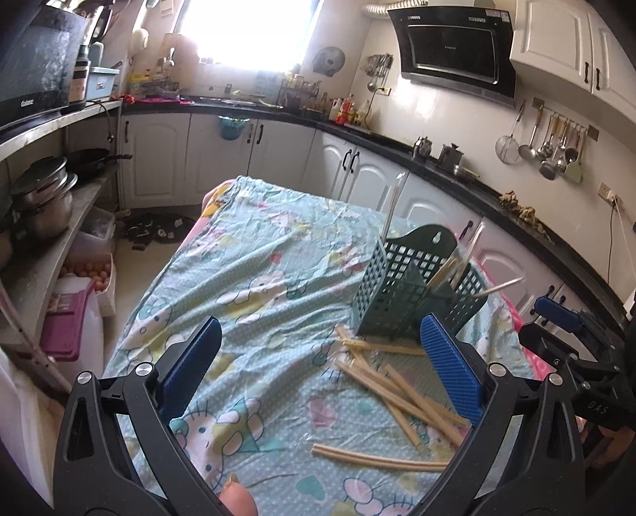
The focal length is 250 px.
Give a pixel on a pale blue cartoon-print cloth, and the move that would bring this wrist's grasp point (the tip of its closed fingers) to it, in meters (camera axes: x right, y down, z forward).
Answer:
(254, 285), offset (-0.091, 0.013, 0.219)

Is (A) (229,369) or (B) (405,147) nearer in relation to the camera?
(A) (229,369)

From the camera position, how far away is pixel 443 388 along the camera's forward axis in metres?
0.271

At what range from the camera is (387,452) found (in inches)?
7.39

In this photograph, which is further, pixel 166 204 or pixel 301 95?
pixel 301 95

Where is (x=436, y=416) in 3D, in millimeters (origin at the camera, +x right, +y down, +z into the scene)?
(145, 200, 224)

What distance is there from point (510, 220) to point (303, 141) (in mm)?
1322

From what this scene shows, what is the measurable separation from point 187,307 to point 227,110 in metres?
1.281

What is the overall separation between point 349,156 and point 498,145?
875mm

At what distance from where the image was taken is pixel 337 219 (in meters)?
0.612

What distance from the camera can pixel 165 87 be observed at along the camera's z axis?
111.5cm

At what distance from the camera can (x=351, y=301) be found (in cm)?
38.7

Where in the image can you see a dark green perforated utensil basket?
(413, 293)

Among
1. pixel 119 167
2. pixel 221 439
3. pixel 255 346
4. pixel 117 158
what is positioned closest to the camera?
pixel 221 439

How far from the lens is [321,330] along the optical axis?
1.044ft

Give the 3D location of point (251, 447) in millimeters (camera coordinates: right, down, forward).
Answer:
(-62, 181, 169)

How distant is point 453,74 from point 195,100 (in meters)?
1.618

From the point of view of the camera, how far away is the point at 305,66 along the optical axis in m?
1.623

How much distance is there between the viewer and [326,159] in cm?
145.6
